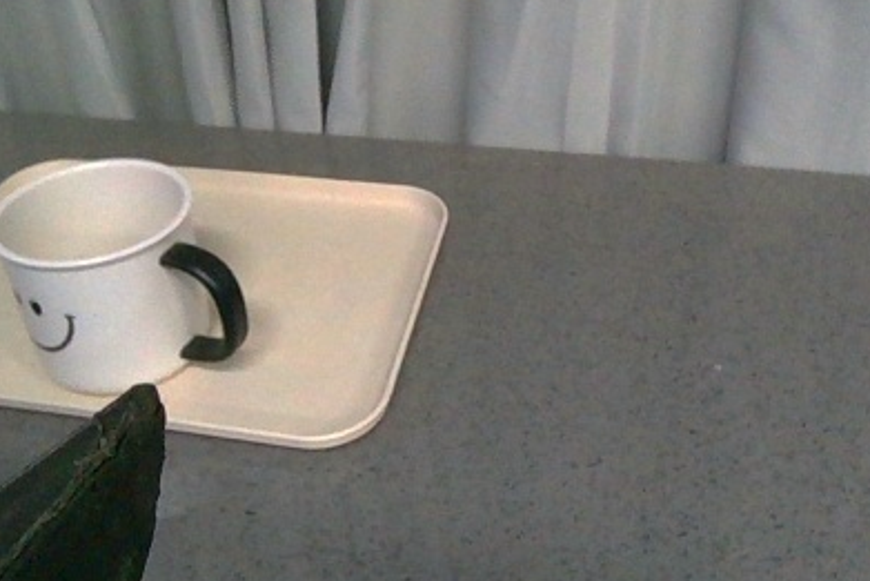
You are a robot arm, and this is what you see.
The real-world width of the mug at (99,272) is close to 9 centimeters.
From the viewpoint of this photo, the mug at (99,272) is 40 centimeters away.
